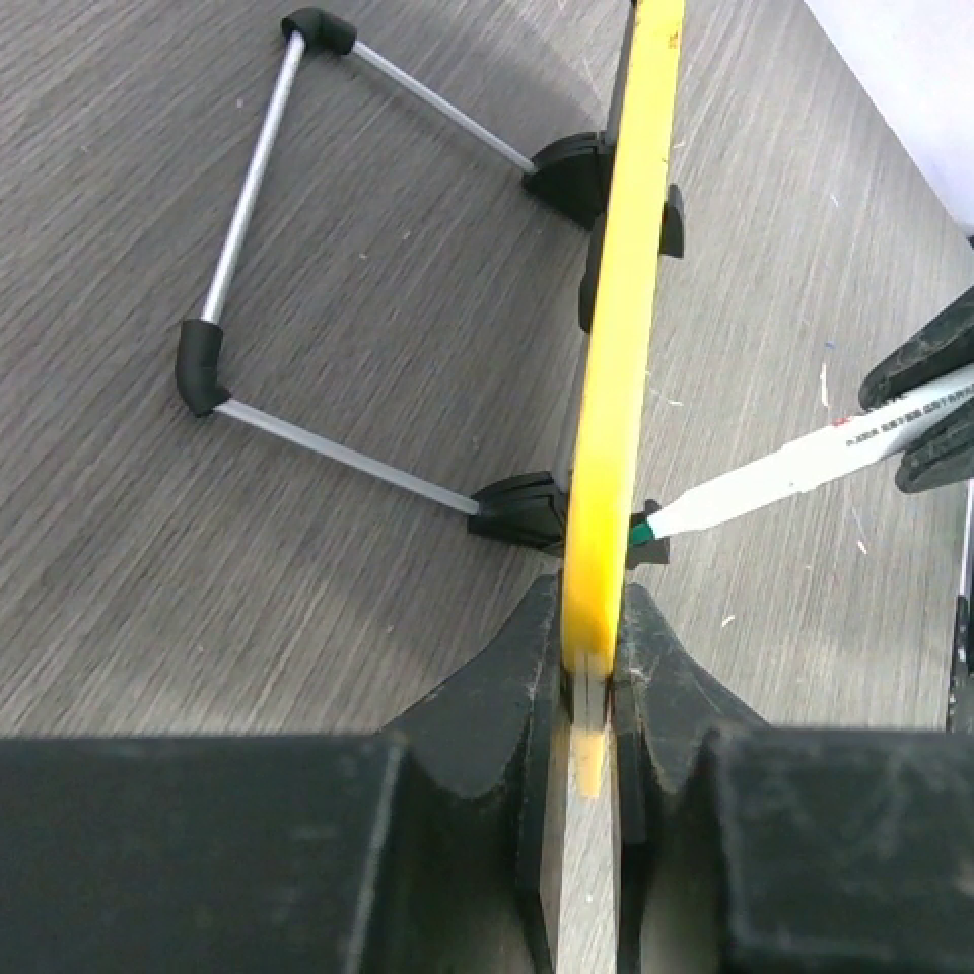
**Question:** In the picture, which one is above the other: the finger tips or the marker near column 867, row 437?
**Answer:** the marker near column 867, row 437

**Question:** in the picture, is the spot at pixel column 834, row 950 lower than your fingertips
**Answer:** yes

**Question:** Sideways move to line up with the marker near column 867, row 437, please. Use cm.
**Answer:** 5.2 cm right

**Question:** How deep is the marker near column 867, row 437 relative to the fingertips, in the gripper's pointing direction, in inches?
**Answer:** ~1.2 in

